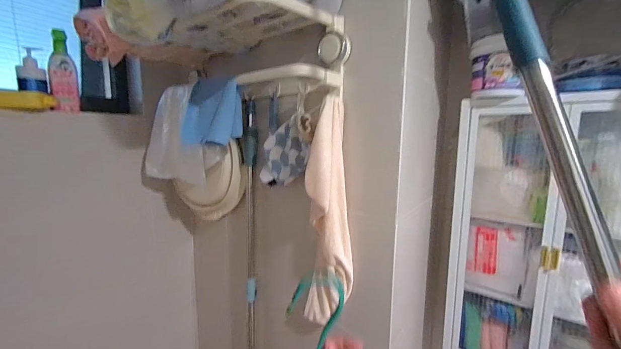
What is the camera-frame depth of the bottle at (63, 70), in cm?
78.3
